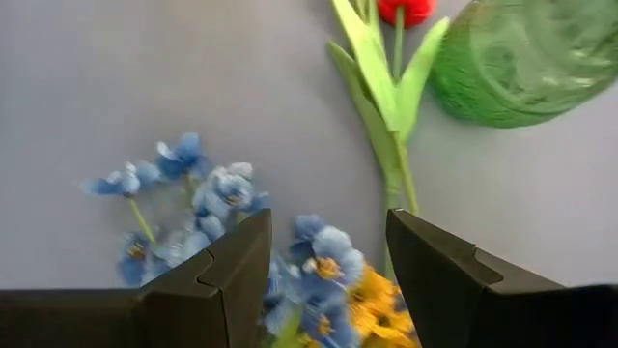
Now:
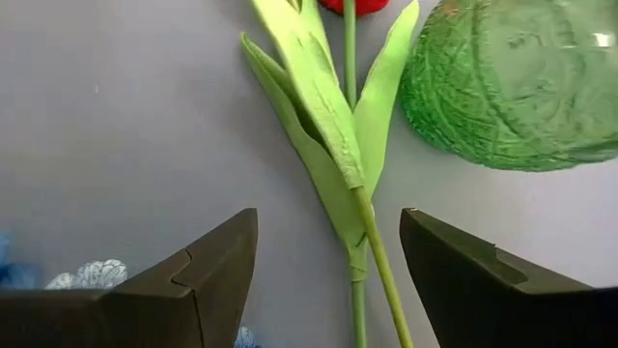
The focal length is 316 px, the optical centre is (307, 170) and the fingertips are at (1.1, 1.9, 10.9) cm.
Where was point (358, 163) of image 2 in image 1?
[395, 117]
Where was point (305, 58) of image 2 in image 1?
[368, 52]
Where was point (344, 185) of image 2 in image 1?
[385, 129]
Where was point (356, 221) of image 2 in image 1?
[392, 154]
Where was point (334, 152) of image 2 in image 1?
[381, 109]
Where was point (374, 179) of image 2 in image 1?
[406, 128]
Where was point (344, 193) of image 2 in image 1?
[385, 135]
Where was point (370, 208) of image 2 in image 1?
[401, 148]
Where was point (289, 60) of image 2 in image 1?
[358, 53]
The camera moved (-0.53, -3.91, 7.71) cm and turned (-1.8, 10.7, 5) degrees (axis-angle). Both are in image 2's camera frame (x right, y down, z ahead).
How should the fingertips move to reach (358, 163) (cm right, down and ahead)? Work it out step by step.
In image 1: (395, 117)
Lens distortion: small
Without the rotation = (395, 117) rotated by (1.8, -10.7, -5) degrees = (329, 104)
Parallax in y = 104 - 163 = -59 px
Pixels from centre = 104 - 170 = -66 px
Depth = (focal length * move down - pixels from centre * move ahead) / parallax = (316 * (-3.91) - (-66) * 7.71) / (-59) = (-1235.56 - (-508.86)) / (-59) = -726.7 / (-59) = 12.3 cm
Right of the camera = (x - centre x) * depth / focal length = (358 - 307) * 12.3 / 316 = 2.0 cm
Down from the camera = (y - centre y) * depth / focal length = (163 - 170) * 12.3 / 316 = -0.3 cm
From the fingertips = (right, down, depth) - fingertips = (2.0, -0.3, 12.3) - (1.1, 1.9, 10.9) = (0.9, -2.2, 1.4) cm
If I closed now, would that point be between the fingertips? no
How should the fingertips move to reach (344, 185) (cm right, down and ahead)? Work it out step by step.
In image 1: (385, 129)
Lens distortion: small
Without the rotation = (385, 129) rotated by (1.8, -10.7, -5) degrees = (321, 116)
Parallax in y = 116 - 185 = -69 px
Pixels from centre = 116 - 170 = -54 px
Depth = (focal length * move down - pixels from centre * move ahead) / parallax = (316 * (-3.91) - (-54) * 7.71) / (-69) = (-1235.56 - (-416.34)) / (-69) = -819.22 / (-69) = 11.9 cm
Right of the camera = (x - centre x) * depth / focal length = (344 - 307) * 11.9 / 316 = 1.4 cm
Down from the camera = (y - centre y) * depth / focal length = (185 - 170) * 11.9 / 316 = 0.6 cm
From the fingertips = (right, down, depth) - fingertips = (1.4, 0.6, 11.9) - (1.1, 1.9, 10.9) = (0.3, -1.3, 1.0) cm
If I closed now, would that point be between the fingertips? maybe
